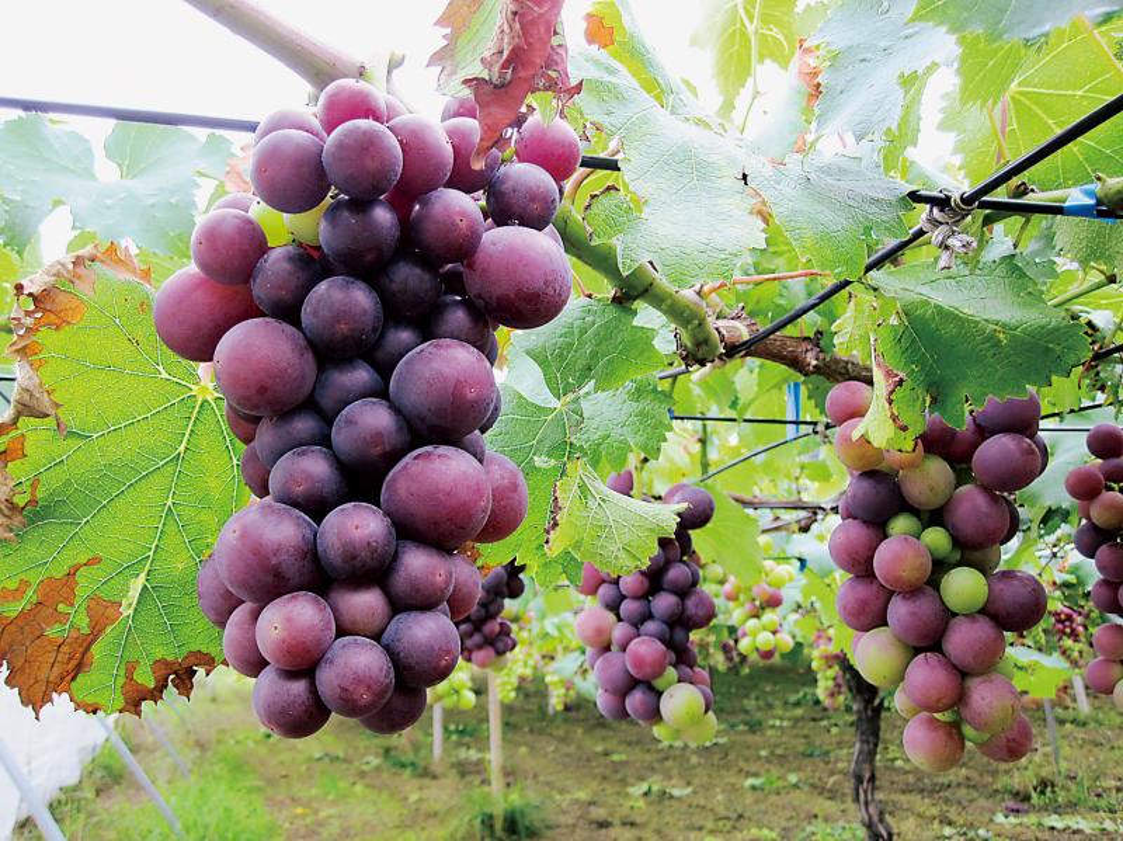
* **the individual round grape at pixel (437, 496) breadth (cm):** 2.8
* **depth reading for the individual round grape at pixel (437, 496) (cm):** 29.7
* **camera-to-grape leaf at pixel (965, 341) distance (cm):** 50.1
